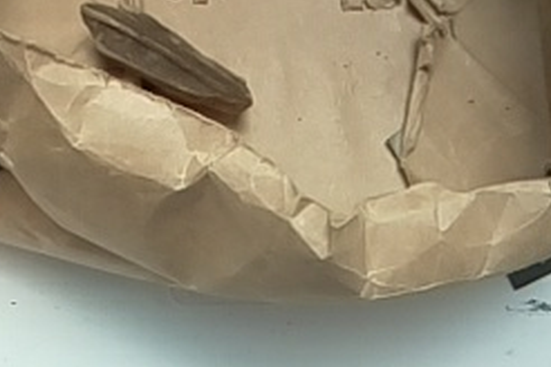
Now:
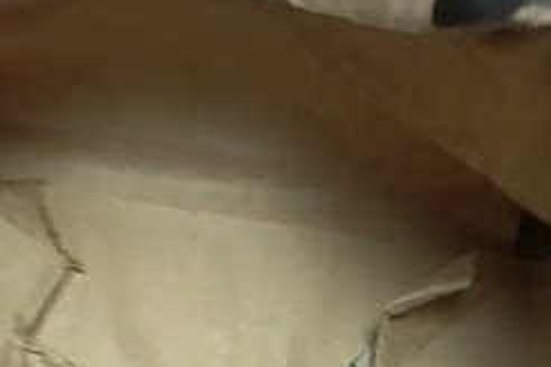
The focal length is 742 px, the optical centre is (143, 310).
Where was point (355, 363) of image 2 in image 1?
out of view
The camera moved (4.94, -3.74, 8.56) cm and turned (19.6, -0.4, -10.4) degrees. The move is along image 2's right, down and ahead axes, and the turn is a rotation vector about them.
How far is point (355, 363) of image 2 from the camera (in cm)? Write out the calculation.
Same point in image 1: out of view, so can't triangulate
Depth by eye ≈ 22.7 cm
